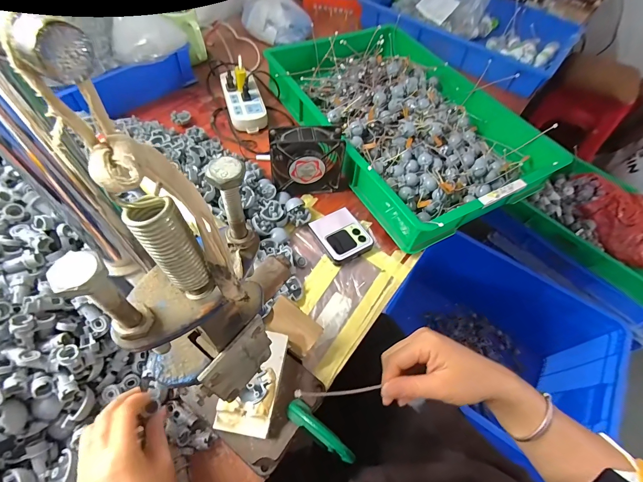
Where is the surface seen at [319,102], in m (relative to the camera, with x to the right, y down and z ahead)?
(-0.006, -0.323, 0.740)

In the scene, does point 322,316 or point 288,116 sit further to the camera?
point 288,116

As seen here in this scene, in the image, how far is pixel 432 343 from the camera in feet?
1.033

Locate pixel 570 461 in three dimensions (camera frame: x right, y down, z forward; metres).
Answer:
(0.253, 0.224, 0.322)

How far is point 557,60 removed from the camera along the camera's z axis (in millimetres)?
1004

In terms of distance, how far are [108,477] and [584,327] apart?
128.1 cm

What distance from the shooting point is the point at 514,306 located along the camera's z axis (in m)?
1.166

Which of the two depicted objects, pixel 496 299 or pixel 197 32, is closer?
pixel 197 32

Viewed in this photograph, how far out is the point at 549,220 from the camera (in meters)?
1.026

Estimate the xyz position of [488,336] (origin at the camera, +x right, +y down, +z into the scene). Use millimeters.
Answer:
(639, 364, 1209)

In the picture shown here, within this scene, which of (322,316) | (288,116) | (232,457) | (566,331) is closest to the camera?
(232,457)

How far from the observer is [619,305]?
1026 mm

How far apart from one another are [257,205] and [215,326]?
36.2cm

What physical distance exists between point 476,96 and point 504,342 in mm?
927

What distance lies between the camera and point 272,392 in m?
0.348

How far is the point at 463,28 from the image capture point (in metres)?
1.026

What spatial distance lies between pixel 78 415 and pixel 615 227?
146.7 cm

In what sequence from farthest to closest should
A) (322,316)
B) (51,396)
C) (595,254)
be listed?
(595,254) > (322,316) > (51,396)

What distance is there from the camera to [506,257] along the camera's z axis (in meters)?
1.044

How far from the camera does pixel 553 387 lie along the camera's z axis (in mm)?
1116

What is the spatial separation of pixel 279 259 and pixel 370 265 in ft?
0.860

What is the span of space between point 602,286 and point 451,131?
0.822m
